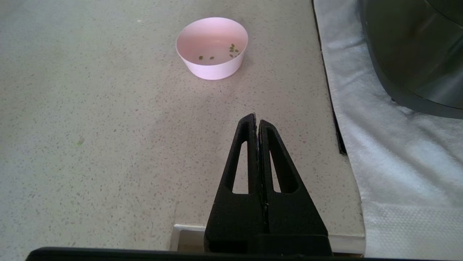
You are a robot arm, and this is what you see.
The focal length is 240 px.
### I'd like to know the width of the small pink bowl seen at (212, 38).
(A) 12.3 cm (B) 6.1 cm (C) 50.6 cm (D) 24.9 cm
A

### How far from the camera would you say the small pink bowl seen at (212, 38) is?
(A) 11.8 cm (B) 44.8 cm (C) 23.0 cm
B

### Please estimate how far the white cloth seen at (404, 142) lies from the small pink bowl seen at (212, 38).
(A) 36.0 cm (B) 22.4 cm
A

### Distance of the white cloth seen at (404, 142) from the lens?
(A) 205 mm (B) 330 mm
B

